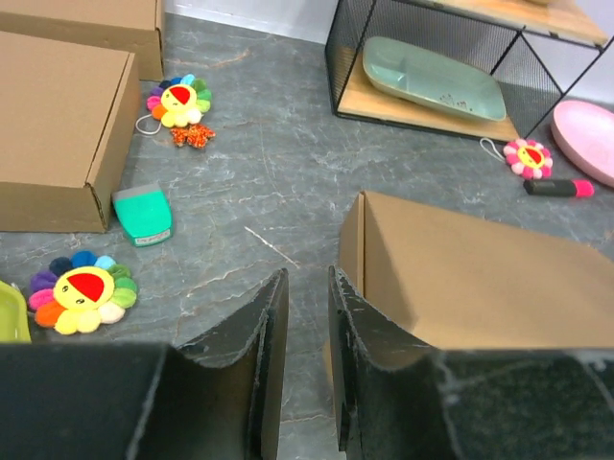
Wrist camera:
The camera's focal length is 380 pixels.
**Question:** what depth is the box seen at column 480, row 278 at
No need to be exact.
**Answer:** About 25 cm.

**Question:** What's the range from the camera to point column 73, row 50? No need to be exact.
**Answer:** About 36 cm.

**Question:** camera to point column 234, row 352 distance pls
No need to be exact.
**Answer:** About 7 cm.

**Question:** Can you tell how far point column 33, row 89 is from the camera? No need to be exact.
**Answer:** About 32 cm.

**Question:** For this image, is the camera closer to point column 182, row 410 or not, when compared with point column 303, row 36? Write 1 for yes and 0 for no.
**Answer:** 1

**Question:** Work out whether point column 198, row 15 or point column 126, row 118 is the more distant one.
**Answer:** Point column 198, row 15.

